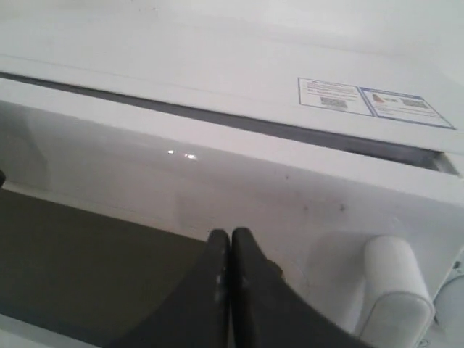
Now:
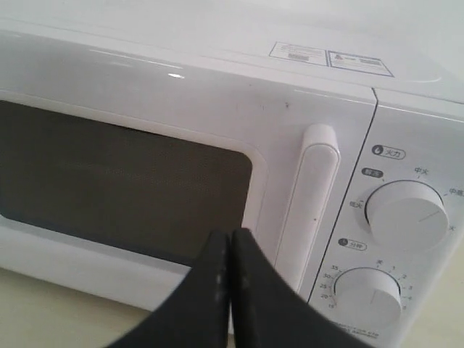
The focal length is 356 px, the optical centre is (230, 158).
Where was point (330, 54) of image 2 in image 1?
[366, 94]
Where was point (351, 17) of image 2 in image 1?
[364, 37]
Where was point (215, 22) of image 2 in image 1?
[220, 50]
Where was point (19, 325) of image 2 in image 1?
out of view
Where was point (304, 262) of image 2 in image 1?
out of view
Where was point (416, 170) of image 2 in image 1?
out of view
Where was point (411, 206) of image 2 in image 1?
out of view
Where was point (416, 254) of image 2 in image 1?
out of view
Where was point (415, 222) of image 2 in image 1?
out of view
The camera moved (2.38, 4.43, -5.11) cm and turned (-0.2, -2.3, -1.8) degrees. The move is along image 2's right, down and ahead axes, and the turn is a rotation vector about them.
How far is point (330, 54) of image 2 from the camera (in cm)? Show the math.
In image 1: (366, 94)
Lens distortion: small
Without the rotation = (366, 94) rotated by (0.2, 2.3, 1.8) degrees = (385, 96)
Disparity in x = 385 - 330 = 55 px
Pixels from centre = 385 - 230 = 155 px
Depth = (focal length × move right - pixels from centre × move ahead) / disparity = (356 × 2.38 - 155 × (-5.11)) / 55 = (847.28 - (-792.05)) / 55 = 1639.33 / 55 = 29.8 cm
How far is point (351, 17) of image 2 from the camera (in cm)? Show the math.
In image 1: (364, 37)
Lens distortion: small
Without the rotation = (364, 37) rotated by (0.2, 2.3, 1.8) degrees = (385, 38)
Disparity in x = 385 - 351 = 34 px
Pixels from centre = 385 - 230 = 155 px
Depth = (focal length × move right - pixels from centre × move ahead) / disparity = (356 × 2.38 - 155 × (-5.11)) / 34 = (847.28 - (-792.05)) / 34 = 1639.33 / 34 = 48.2 cm
